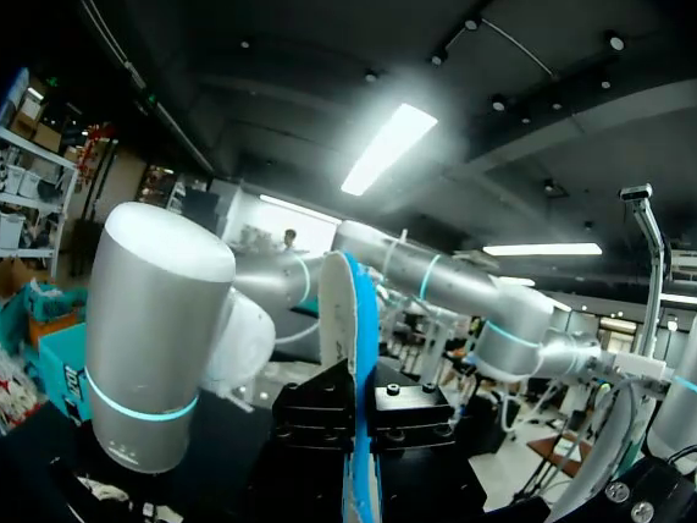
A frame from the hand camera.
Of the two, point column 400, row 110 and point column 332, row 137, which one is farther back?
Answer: Probably point column 332, row 137.
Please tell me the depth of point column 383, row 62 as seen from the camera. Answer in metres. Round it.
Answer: Looks like 1.7 m.
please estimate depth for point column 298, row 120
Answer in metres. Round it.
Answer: Looks like 2.8 m.
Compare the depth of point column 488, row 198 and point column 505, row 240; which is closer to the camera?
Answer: Point column 488, row 198 is closest.
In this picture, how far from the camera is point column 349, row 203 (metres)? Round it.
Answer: 4.7 m or so.
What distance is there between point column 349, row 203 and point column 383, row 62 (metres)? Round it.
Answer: Close to 3.0 m.
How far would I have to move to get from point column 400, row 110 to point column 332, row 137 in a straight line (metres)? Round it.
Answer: Roughly 1.6 m.
